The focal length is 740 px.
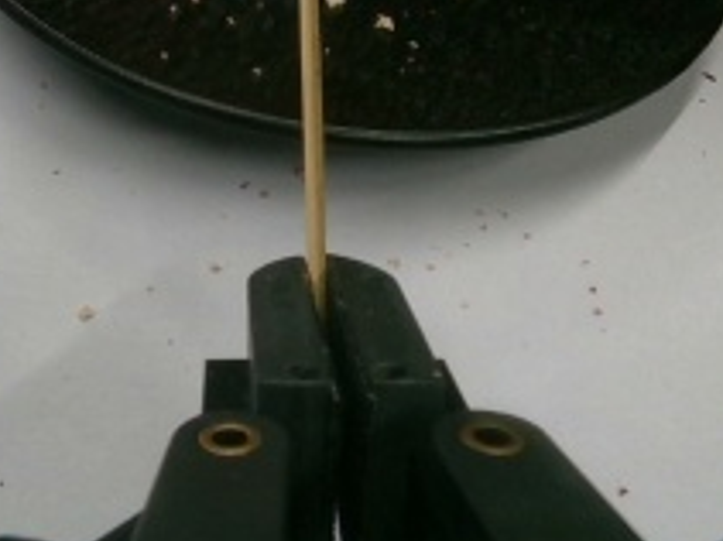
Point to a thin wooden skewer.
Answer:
[306, 73]

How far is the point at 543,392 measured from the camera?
0.149m

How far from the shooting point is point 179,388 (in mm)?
131

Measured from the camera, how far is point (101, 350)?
0.431 ft

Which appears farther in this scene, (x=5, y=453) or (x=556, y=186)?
(x=556, y=186)

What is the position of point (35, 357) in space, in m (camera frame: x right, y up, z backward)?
(-0.059, -0.016, -0.127)

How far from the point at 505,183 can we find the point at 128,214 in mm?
85

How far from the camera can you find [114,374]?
0.425ft

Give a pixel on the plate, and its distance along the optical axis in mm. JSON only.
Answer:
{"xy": [467, 22], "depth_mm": 186}

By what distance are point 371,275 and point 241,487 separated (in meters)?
0.041

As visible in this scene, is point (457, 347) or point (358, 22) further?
point (358, 22)

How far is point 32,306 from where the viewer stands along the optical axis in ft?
0.435

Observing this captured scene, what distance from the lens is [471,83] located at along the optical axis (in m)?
0.166

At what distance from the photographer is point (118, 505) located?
11.8cm

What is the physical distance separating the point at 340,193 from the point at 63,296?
0.207ft

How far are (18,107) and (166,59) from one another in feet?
0.128

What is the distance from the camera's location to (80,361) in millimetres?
129

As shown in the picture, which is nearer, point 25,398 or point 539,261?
point 25,398

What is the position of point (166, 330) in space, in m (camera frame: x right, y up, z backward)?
(-0.037, -0.011, -0.137)
